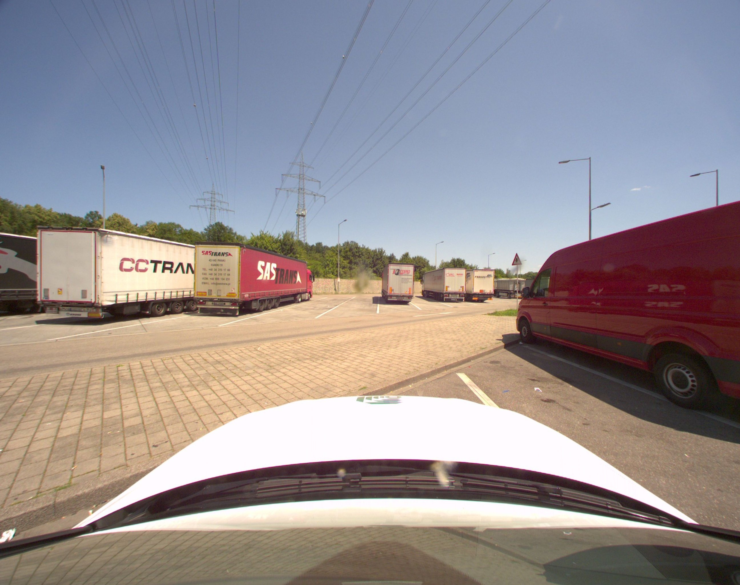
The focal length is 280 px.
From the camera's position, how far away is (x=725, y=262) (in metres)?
3.17

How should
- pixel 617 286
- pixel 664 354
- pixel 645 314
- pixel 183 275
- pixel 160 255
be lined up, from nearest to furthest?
pixel 664 354 → pixel 645 314 → pixel 617 286 → pixel 160 255 → pixel 183 275

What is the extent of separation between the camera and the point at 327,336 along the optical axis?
26.9ft

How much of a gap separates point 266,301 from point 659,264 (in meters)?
18.6

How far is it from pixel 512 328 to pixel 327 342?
22.8 ft

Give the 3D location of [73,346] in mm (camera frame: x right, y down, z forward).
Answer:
(-8487, 1550, 7778)

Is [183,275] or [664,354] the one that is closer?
[664,354]

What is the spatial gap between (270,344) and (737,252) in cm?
796

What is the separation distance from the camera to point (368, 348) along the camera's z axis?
6.98 metres

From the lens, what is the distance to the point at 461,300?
105ft

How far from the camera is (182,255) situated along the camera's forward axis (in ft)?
53.2

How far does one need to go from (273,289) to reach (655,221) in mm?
19414

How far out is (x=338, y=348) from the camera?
6.67m

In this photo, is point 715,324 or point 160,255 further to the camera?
point 160,255

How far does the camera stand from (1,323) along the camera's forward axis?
11753 millimetres

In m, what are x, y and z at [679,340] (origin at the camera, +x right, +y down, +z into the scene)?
(3.95, 0.63, 3.60)

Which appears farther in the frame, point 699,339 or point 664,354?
point 664,354

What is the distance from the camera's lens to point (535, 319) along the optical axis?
24.5 feet

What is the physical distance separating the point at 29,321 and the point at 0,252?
3667 mm

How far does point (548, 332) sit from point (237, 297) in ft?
47.3

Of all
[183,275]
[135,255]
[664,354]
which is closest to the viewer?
[664,354]

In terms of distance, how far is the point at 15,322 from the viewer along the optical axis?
12.0m

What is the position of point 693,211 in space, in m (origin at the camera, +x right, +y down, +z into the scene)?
(4.12, -1.01, 3.58)
